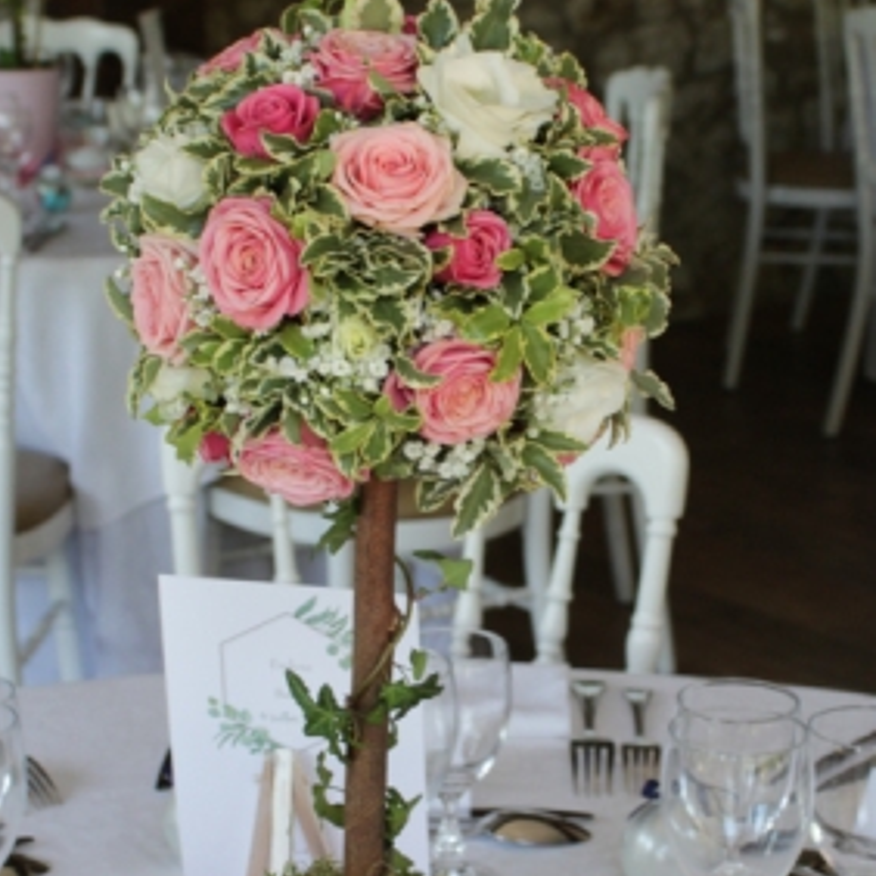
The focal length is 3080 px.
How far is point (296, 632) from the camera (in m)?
1.45
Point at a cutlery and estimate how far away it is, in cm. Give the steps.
Location: (591, 743)
Edges: (588, 681), (594, 793)
Size in pixels = sqrt((594 - 588)**2 + (793 - 681)**2) = 112 px
Actual size ~ 6.6 cm
Depth = focal length * actual size / size in pixels = 3080 * 6.6 / 112 = 181.5 cm
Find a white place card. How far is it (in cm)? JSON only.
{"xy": [259, 719], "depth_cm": 145.3}
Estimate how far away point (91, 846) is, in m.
1.71
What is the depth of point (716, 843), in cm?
151.4
